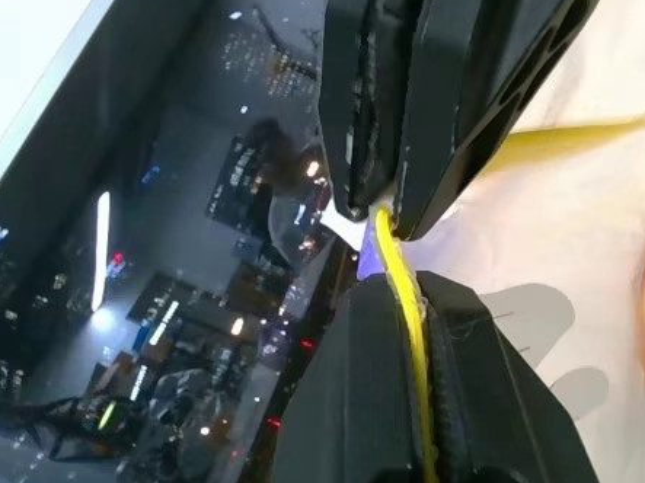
the depth at point (x=485, y=402)?
Options: 2.9 centimeters | 6.4 centimeters | 14.0 centimeters | 1.3 centimeters

6.4 centimeters

Find the real distance, not the image one, between point (x=453, y=389) and point (x=379, y=355). Measure in cm.

1.0 centimeters.

I'm wondering how far point (x=326, y=102) is from point (x=489, y=338).
Options: 3.9 centimeters | 7.1 centimeters

3.9 centimeters

From the camera, how far is point (x=393, y=112)?
Options: 11.9 centimeters | 7.8 centimeters

7.8 centimeters

Tell me how far into the scene point (x=326, y=102) sits, measured from the camera.
Options: 3.7 centimeters | 8.1 centimeters

8.1 centimeters

Looking at this photo, what's the depth of point (x=379, y=355)?
Options: 3.2 centimeters | 15.4 centimeters | 7.0 centimeters | 1.5 centimeters

7.0 centimeters

